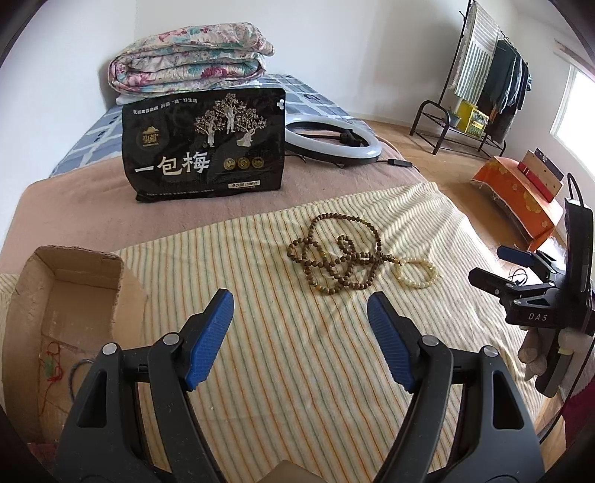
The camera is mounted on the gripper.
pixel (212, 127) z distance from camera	26.6 cm.
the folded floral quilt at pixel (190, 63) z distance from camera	69.4 cm.
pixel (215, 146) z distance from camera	28.1 cm.
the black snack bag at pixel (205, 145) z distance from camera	27.7 cm.
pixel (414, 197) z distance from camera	39.4 cm.
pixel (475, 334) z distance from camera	21.6 cm.
